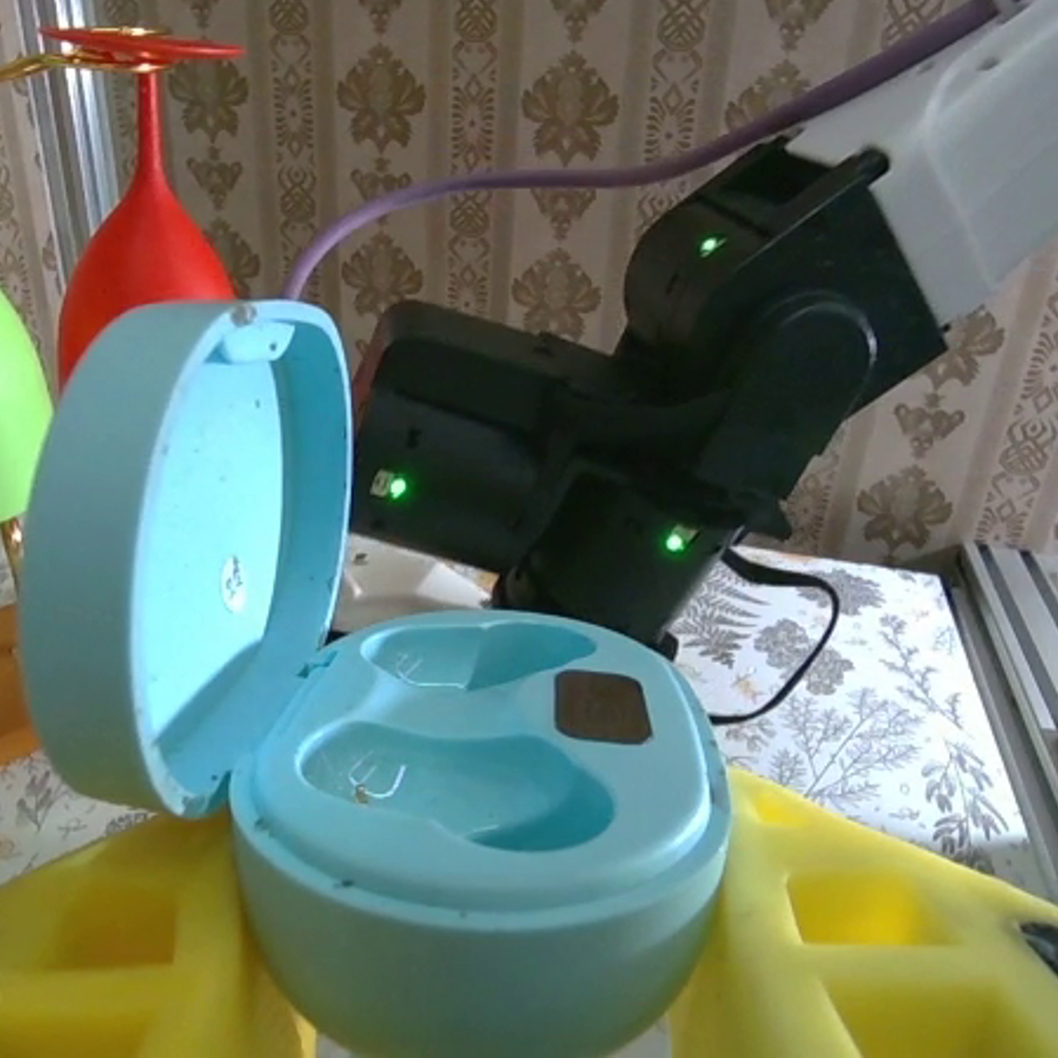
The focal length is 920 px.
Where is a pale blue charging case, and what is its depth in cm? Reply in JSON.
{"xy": [477, 799], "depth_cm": 7.1}
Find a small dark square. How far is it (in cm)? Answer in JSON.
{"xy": [597, 705], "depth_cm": 8.1}
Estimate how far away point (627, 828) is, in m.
0.063
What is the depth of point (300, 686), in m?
0.085
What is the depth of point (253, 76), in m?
0.688
